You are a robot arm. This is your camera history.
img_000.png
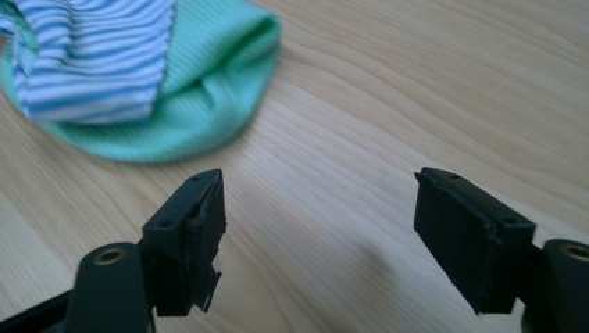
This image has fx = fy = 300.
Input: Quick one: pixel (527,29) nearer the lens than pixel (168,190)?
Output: No.
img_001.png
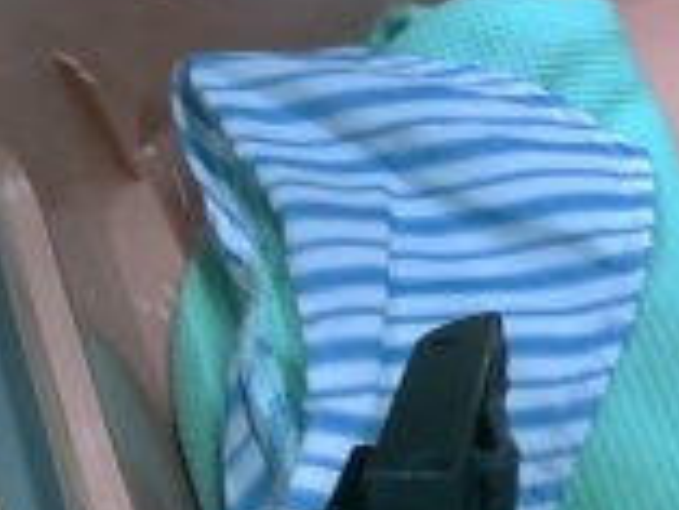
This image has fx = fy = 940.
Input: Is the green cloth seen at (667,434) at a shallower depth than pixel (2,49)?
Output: Yes.
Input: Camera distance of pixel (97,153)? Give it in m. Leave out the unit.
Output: 0.249
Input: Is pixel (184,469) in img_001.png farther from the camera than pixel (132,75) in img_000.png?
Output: Yes.
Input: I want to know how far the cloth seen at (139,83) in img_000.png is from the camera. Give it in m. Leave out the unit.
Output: 0.135
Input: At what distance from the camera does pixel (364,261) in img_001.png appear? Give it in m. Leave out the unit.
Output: 0.196
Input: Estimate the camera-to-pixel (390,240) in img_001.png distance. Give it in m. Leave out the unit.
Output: 0.206
